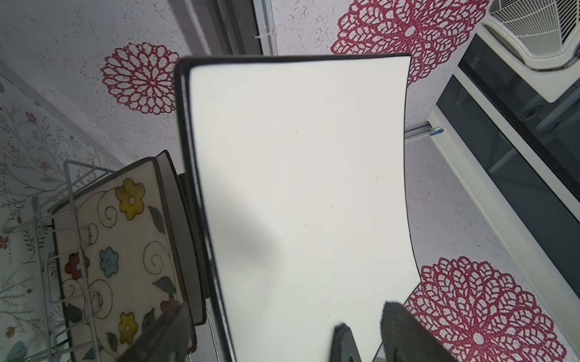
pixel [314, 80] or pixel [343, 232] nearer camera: pixel [314, 80]
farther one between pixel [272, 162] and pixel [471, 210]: pixel [471, 210]
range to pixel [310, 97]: 13 cm
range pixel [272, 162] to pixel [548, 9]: 217 cm
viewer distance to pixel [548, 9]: 146 cm
